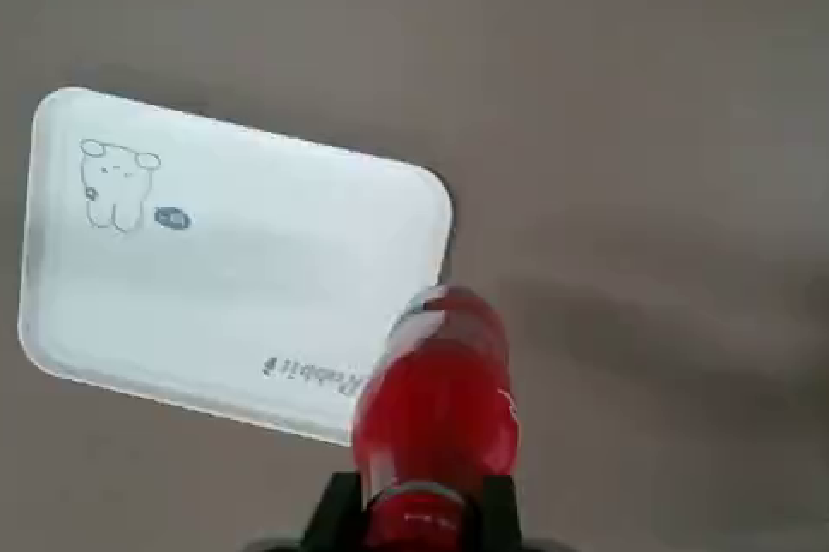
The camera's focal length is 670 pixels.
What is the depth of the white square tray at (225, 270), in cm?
52.6
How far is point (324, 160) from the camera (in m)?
0.476
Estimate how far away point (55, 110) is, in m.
0.478
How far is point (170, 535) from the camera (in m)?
0.555
